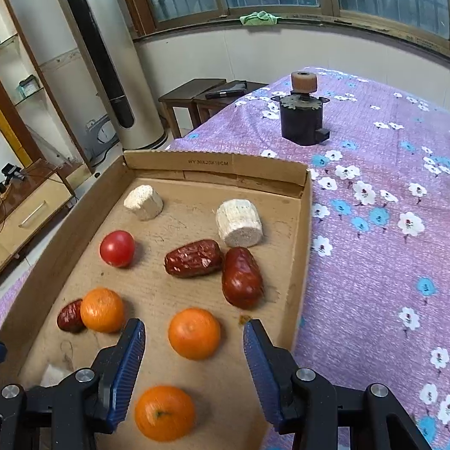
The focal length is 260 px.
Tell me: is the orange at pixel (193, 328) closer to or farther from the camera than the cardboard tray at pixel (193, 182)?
Closer.

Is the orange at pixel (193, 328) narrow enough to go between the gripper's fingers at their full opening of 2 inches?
Yes.

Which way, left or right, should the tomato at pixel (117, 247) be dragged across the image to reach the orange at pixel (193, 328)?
Right.

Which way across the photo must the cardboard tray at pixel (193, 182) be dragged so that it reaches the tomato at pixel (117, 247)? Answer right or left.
Left.

